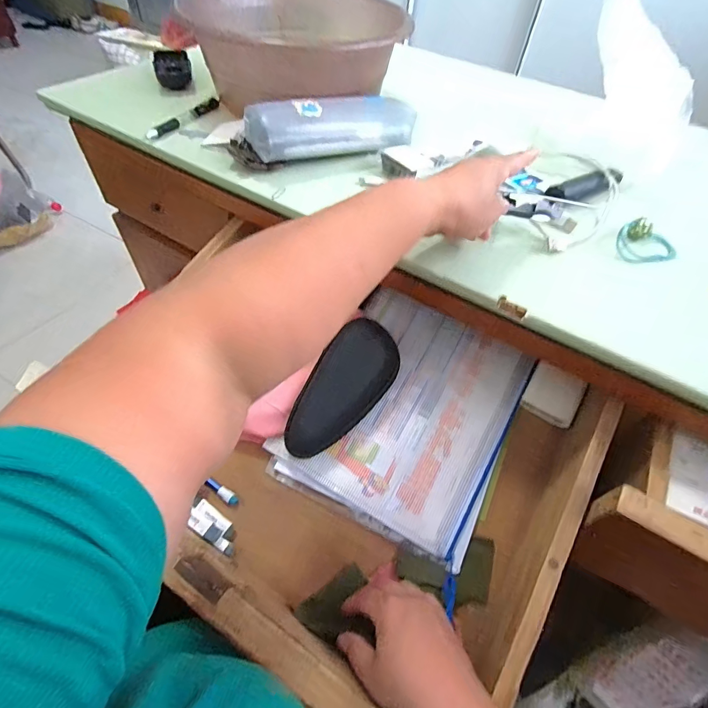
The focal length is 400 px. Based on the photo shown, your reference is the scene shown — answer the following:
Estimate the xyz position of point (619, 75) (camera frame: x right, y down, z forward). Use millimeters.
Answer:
(350, -368, 518)

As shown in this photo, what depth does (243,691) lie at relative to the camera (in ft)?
0.89

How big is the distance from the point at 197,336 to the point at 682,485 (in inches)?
16.97

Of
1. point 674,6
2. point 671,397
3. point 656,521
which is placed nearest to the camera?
point 656,521

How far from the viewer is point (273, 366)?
0.25 metres

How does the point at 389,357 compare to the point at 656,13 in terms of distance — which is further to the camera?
the point at 656,13

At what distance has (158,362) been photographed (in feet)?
0.66

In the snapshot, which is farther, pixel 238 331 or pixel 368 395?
pixel 368 395

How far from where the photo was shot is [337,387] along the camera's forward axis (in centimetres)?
45.3

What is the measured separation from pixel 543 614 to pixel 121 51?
261.4 cm

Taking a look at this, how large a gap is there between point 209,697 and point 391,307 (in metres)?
0.43

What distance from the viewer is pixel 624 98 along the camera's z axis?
523 mm

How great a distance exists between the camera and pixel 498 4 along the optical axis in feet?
4.77

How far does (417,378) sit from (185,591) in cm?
32.5

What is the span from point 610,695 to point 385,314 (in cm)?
48.5

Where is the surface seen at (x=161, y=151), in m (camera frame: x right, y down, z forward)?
(-0.248, -0.261, 0.508)

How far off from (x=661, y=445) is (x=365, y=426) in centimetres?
29.5

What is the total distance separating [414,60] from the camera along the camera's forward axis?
592mm

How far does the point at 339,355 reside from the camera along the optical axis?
1.527ft

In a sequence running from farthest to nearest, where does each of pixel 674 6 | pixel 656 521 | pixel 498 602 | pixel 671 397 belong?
pixel 674 6 > pixel 498 602 > pixel 671 397 > pixel 656 521

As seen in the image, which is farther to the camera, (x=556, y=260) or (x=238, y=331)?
(x=556, y=260)

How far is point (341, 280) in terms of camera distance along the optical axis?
0.865 feet

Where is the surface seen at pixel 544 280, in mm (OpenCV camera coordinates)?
(193, -74, 399)
